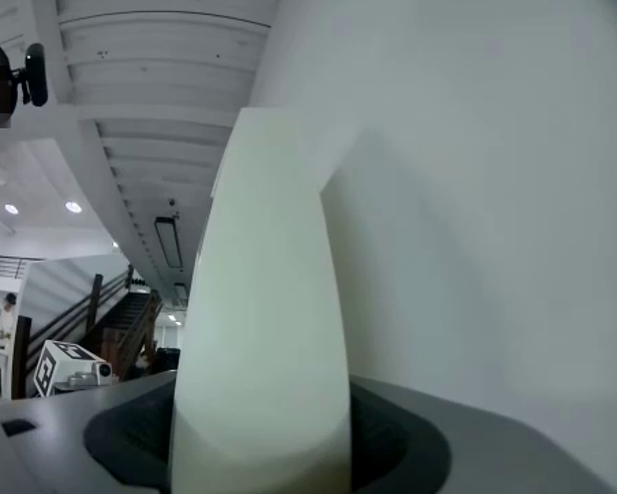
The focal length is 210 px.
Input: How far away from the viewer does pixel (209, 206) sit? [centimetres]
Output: 226 centimetres
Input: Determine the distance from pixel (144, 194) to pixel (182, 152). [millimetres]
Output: 791 millimetres
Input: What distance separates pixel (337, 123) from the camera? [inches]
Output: 10 inches
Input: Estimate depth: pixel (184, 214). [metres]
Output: 2.28 metres
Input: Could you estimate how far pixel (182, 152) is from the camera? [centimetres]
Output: 156 centimetres
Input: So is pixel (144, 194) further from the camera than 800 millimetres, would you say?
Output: yes
